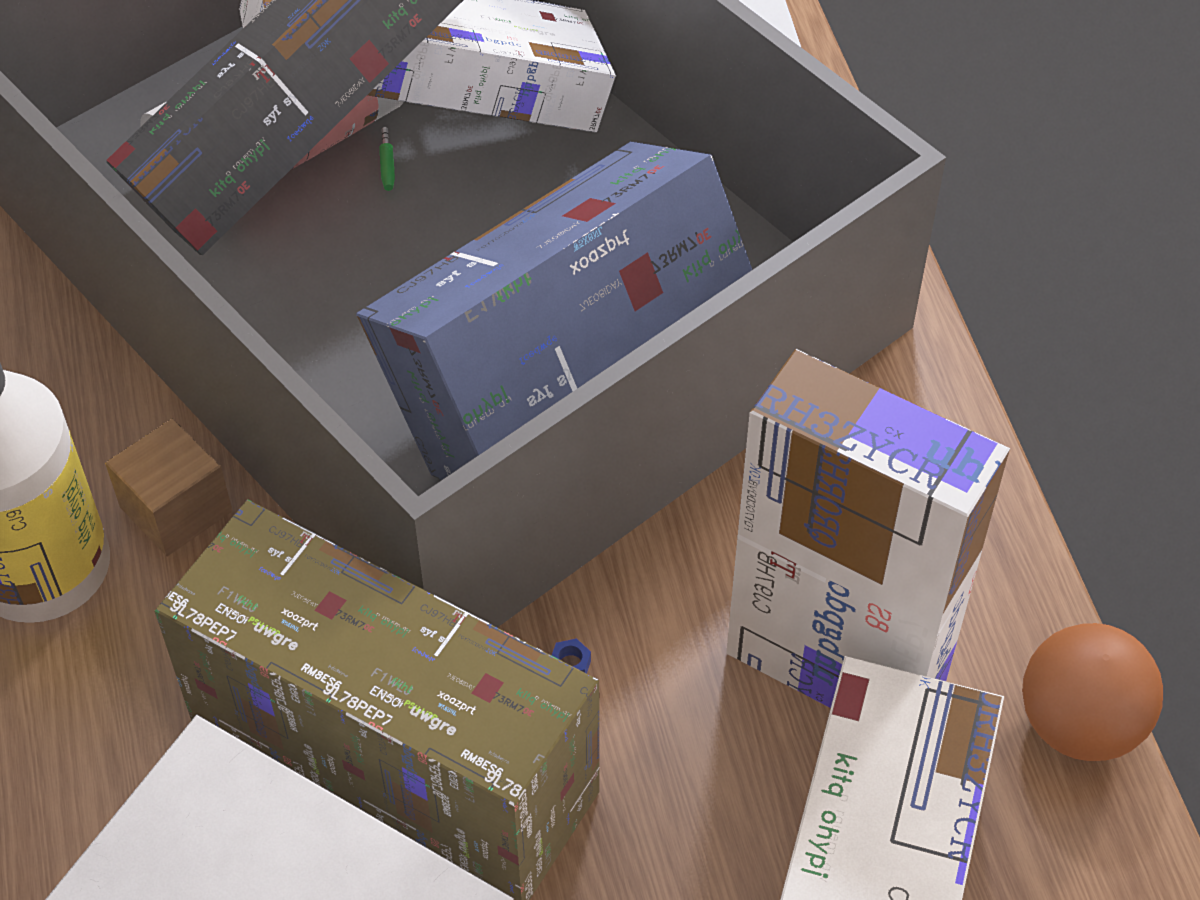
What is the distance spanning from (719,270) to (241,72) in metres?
0.233

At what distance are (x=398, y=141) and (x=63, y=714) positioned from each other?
1.192ft

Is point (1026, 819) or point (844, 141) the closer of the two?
point (1026, 819)

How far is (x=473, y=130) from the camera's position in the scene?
109.1 cm

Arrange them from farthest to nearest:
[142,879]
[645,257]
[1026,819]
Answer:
[645,257] > [1026,819] > [142,879]

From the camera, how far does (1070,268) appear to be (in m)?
2.144

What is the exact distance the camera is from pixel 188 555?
937mm

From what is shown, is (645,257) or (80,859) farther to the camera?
(645,257)

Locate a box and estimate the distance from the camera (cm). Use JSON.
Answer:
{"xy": [855, 530], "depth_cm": 78.1}

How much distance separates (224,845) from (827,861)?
224mm

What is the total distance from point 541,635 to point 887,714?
0.177m

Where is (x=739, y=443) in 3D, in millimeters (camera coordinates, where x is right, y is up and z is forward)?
(66, 3, 964)

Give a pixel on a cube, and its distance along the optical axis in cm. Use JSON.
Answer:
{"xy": [169, 486], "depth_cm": 91.4}

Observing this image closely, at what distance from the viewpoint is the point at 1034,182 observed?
221.6cm

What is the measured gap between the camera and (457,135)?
1.089m

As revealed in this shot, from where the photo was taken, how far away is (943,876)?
0.765 metres

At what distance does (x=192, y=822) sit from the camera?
29.95 inches

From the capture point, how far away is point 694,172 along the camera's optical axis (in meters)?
0.927

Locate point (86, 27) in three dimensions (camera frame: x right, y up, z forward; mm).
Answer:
(-266, 219, 1062)
